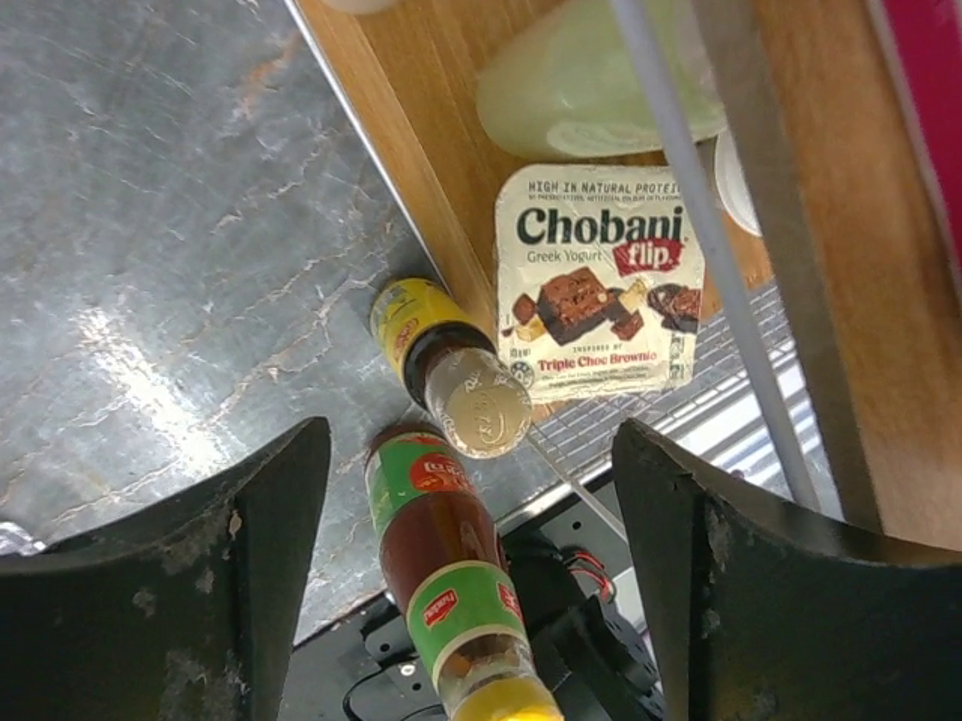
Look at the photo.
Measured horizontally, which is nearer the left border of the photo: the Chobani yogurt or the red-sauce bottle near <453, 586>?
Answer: the red-sauce bottle
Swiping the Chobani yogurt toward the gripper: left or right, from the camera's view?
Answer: left
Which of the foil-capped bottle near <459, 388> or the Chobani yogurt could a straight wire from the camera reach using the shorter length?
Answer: the foil-capped bottle
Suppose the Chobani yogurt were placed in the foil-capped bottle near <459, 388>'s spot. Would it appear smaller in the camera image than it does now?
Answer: no
